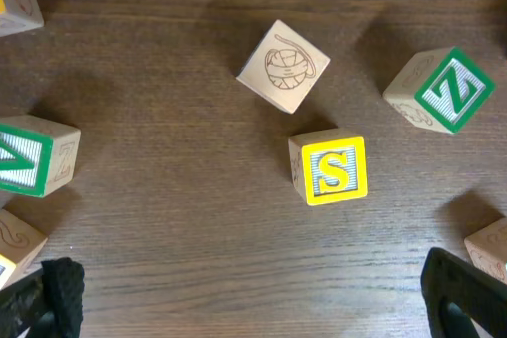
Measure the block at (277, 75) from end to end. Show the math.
True size ≈ 3.1 cm
Edges: (263, 97), (303, 39)
Size in the image = √((303 - 263)² + (97 - 39)²) = 70 px
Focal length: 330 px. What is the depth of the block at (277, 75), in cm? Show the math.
Depth = focal length × true size / size in the image = 330 × 3.1 / 70 = 14.6 cm
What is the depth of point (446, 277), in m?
0.081
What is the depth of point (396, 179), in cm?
19.3
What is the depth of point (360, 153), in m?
0.156
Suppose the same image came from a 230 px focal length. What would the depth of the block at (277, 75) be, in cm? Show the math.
Depth = focal length × true size / size in the image = 230 × 3.1 / 70 = 10.2 cm
